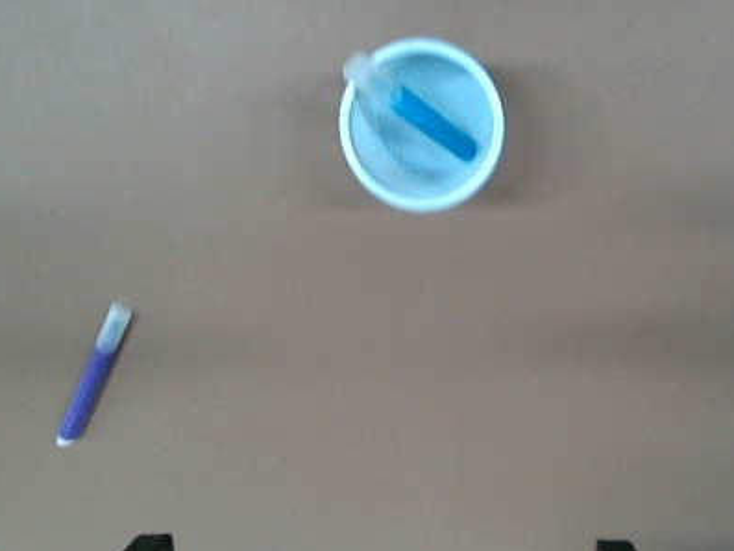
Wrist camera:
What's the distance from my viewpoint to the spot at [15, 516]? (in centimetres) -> approx. 63.9 centimetres
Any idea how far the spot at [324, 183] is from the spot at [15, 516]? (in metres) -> approx. 0.406 metres
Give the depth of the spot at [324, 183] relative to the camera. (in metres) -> approx. 0.509 metres
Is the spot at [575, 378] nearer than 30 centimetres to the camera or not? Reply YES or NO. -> NO
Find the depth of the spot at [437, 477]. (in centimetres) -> approx. 55.9 centimetres
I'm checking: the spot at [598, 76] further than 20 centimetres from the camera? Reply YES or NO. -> YES
